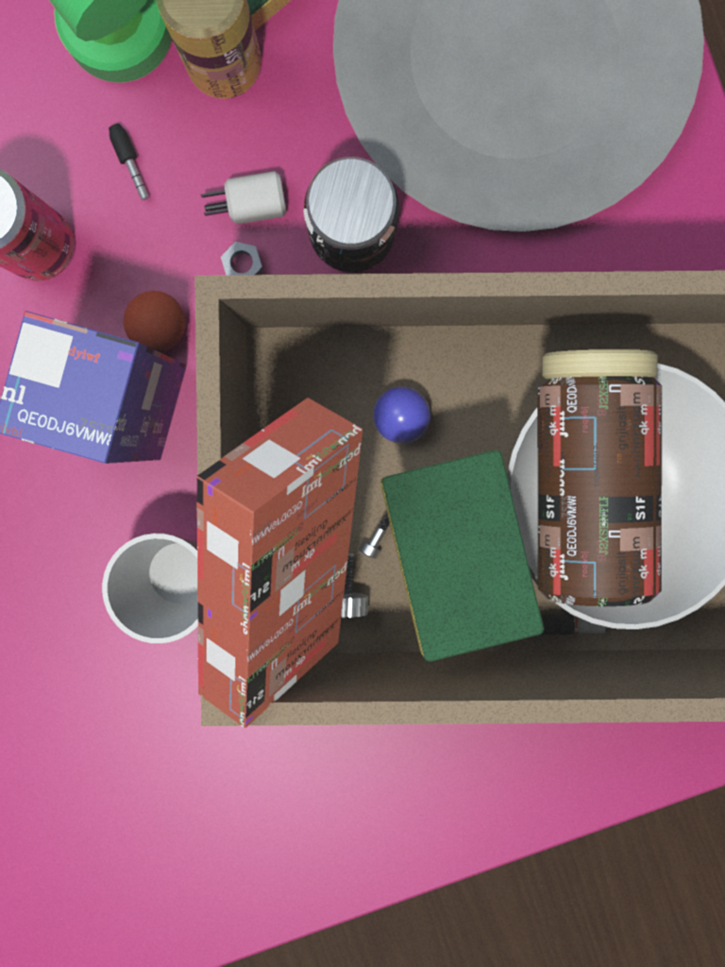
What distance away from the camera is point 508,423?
85.7cm

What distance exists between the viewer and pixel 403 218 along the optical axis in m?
0.855

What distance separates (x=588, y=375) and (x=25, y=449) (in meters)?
0.412

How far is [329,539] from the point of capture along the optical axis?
65.3 cm

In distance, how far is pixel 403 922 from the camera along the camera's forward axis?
1.700 meters

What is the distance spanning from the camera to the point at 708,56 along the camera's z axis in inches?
33.55

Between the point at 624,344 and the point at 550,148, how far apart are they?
0.148m

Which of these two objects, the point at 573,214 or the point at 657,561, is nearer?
the point at 657,561

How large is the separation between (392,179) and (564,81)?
144mm

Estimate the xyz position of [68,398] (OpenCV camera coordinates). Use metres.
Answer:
(-0.165, -0.048, 0.672)

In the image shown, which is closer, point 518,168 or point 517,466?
point 517,466

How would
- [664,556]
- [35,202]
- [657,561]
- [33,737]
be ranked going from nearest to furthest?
[657,561] < [35,202] < [664,556] < [33,737]

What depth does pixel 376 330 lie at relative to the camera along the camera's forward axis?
0.855 meters

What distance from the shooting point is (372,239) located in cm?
75.5

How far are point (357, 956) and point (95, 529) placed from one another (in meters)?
1.070

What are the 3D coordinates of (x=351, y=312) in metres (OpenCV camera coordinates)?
(-0.007, -0.109, 0.762)

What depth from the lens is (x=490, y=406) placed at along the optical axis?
0.857 m

